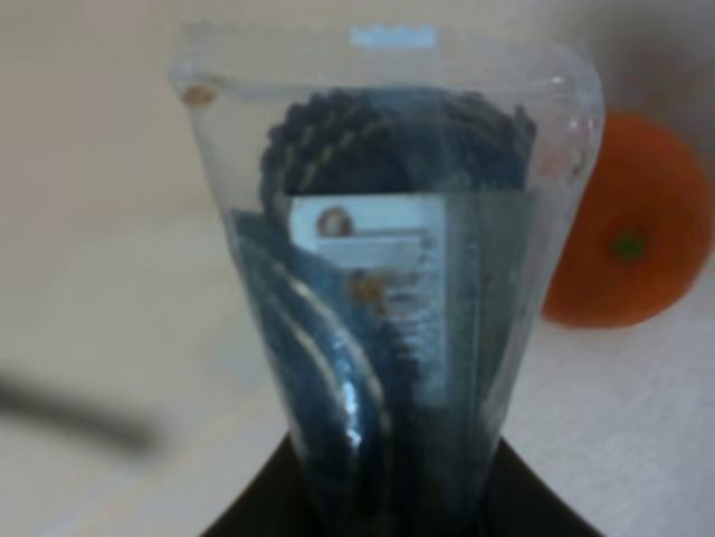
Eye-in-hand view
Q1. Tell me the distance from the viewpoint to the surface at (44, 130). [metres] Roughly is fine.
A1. The camera is 0.25 metres from the surface at (44, 130).

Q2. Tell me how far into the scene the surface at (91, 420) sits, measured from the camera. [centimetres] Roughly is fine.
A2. About 25 centimetres.

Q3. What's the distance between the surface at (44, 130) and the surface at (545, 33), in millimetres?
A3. Around 184 millimetres, point to point.

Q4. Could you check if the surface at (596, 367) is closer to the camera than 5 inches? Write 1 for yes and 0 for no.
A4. 0

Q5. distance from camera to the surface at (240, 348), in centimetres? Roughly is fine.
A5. Around 25 centimetres.

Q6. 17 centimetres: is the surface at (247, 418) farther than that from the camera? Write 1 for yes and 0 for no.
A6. 1

